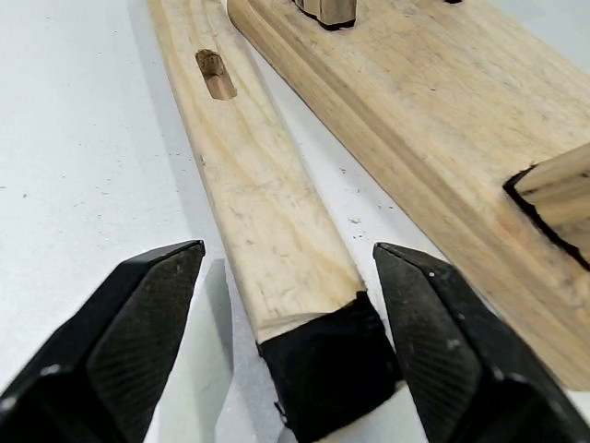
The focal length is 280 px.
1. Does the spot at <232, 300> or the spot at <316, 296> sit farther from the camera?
The spot at <232, 300>.
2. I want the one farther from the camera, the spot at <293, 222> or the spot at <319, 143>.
The spot at <319, 143>.
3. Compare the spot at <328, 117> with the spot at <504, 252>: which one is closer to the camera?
The spot at <504, 252>.
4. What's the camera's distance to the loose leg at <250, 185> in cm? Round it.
10 centimeters.
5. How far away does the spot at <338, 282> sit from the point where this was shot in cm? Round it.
9 centimeters.
